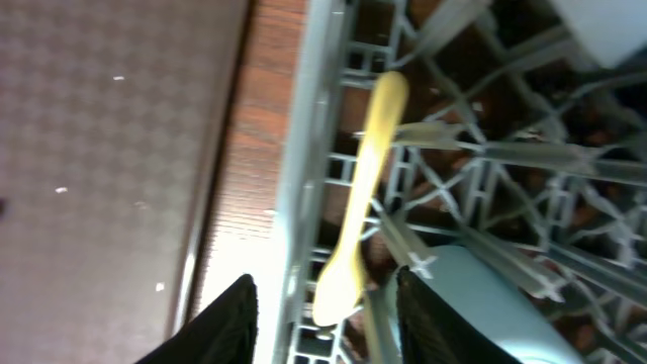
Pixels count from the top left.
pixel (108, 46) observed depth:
8 in
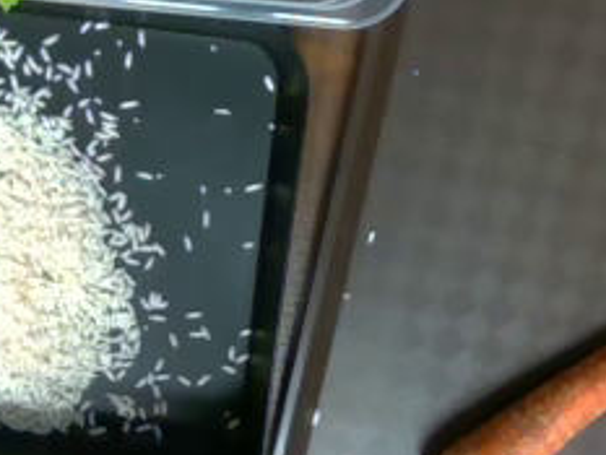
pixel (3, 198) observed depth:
13 in
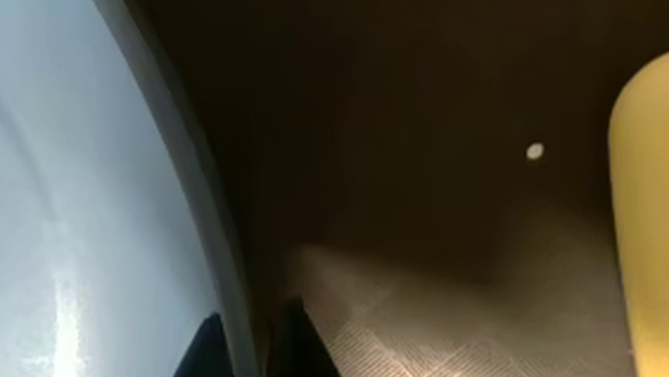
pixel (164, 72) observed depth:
5 in
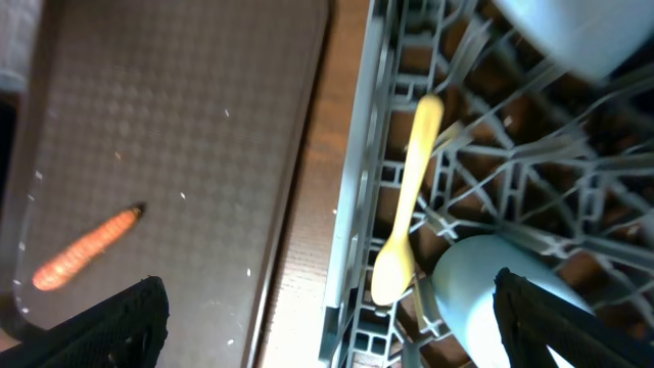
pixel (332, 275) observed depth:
7 in
